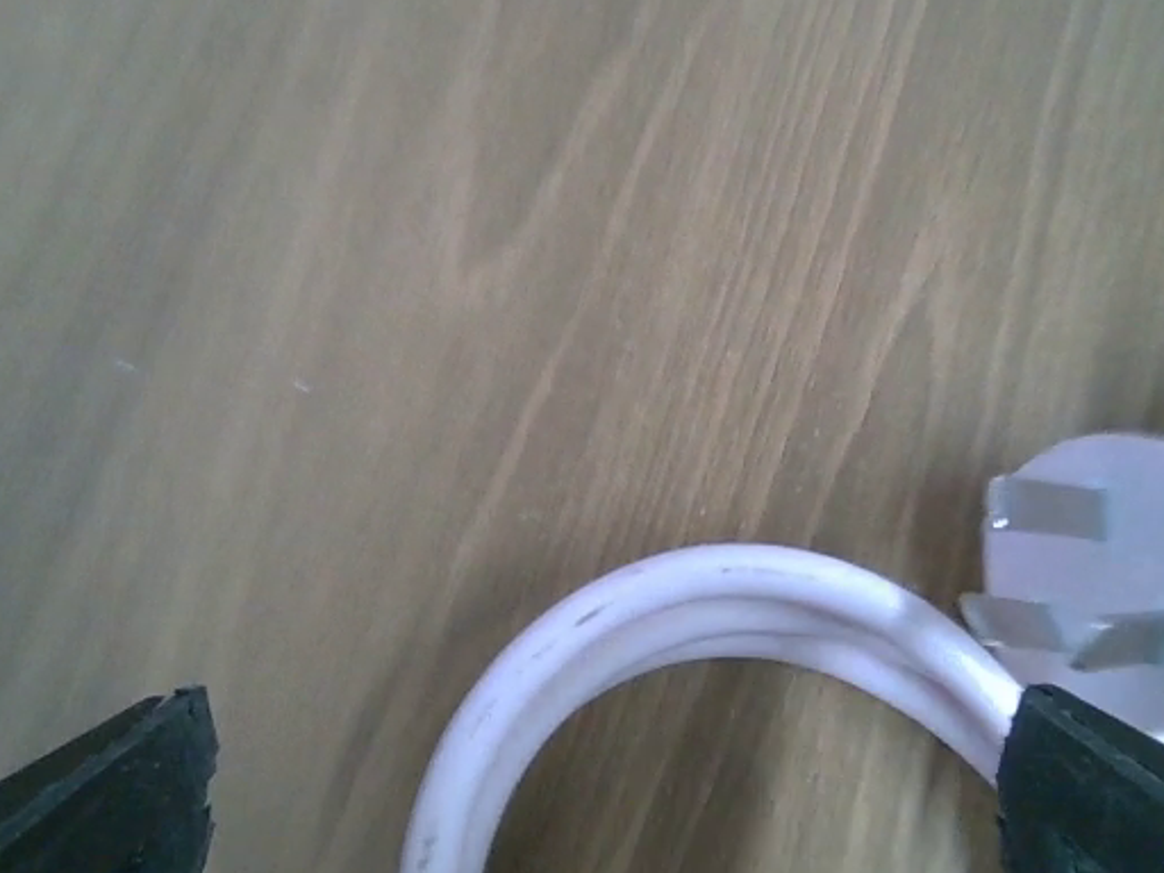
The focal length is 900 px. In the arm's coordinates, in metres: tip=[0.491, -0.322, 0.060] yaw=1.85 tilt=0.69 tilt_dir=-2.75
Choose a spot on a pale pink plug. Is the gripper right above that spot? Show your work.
Pale pink plug: at (1156, 601)
Going straight down, the gripper lands at: (625, 719)
Error right in the image ~ 0.061 m
Error up in the image ~ 0.015 m
Image right, in the arm's axes = (cos(yaw), sin(yaw)) = (cos(1.85), sin(1.85)) = (-0.276, 0.961)
Image up, in the arm's axes = (-sin(yaw), cos(yaw)) = (-0.961, -0.276)
Move = error right * image right + error up * image up = 0.061 * (-0.276, 0.961) + 0.015 * (-0.961, -0.276) = (-0.031, 0.054) m
Goal = tip + move = (0.491, -0.322) + (-0.031, 0.054) = (0.460, -0.268) m
Distance to move = sqrt((-0.031)**2 + 0.054**2) = 0.062 m
Lined up (within 0.02 m)? 0.062 >= 0.02, so no
